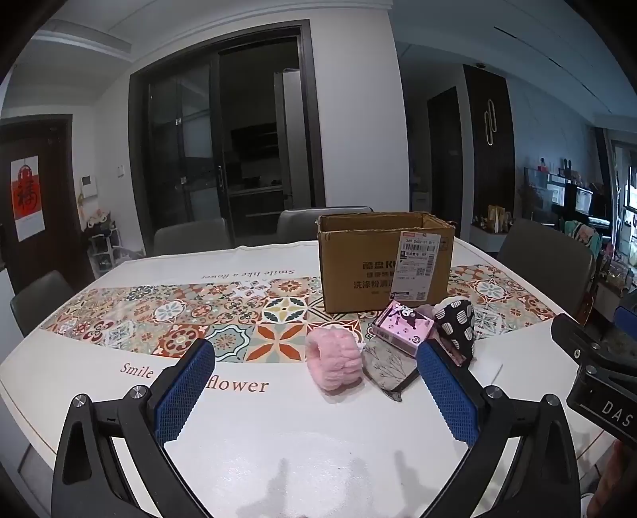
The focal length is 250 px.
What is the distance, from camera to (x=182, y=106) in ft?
4.509

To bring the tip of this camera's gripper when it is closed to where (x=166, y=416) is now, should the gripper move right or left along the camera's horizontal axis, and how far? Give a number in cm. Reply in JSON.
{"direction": "left", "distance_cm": 5.0}

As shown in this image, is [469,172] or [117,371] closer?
[117,371]

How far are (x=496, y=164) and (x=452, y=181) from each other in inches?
28.87

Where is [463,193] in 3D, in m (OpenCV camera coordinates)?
(1.762, -0.929, 2.428)

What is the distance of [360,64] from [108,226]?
2.329 meters

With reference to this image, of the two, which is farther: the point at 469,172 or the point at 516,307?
the point at 469,172

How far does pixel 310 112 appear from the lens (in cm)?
134.5

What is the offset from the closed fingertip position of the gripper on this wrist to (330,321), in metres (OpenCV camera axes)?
(0.026, 0.051, 0.280)

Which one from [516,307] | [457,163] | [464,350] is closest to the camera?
[464,350]

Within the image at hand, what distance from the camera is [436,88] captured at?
2356 millimetres

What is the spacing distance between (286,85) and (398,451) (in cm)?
201.7

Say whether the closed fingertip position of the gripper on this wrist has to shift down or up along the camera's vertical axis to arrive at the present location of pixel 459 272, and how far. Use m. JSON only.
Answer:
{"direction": "up", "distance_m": 0.032}

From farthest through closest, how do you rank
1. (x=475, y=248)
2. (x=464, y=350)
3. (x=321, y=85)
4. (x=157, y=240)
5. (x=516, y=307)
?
(x=321, y=85) > (x=157, y=240) > (x=475, y=248) > (x=516, y=307) > (x=464, y=350)

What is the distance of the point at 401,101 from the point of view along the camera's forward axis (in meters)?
1.279

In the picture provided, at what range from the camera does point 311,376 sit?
0.958 ft

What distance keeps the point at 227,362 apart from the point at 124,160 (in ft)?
6.853

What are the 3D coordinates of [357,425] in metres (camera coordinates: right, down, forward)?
(0.045, 0.165, 0.223)

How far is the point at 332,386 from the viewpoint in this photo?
25.7 centimetres

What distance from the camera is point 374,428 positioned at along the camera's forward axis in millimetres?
216

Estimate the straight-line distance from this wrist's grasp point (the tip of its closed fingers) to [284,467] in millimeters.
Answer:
166

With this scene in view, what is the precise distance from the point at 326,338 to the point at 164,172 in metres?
2.004

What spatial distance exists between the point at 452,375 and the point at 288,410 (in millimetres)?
228

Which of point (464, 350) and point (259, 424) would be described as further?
point (464, 350)

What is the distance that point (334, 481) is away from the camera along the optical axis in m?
0.164

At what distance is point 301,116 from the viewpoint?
57.32 inches

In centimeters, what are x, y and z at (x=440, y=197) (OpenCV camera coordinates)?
(180.3, -106.0, 308.8)
